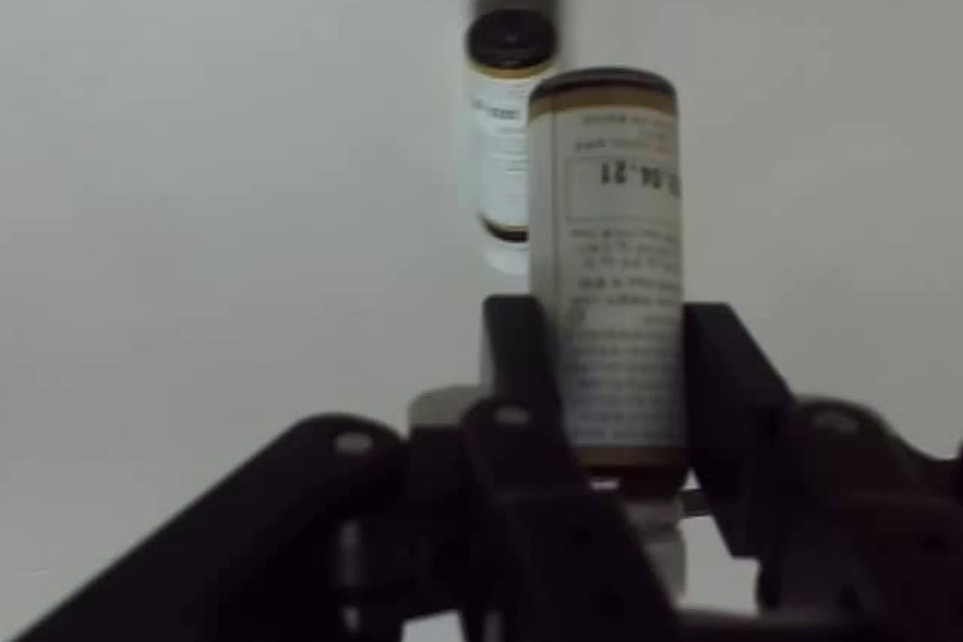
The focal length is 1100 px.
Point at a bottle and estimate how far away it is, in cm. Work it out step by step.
Location: (603, 243)
Edge pixels: (601, 67), (612, 469)
Size in pixels = √((612 - 601)² + (469 - 67)²) = 402 px
Physical size ≈ 6.1 cm
Depth = focal length · physical size / size in pixels = 1100 · 6.1 / 402 = 16.7 cm
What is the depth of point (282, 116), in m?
0.317
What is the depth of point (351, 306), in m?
0.370
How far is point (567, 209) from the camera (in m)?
0.165
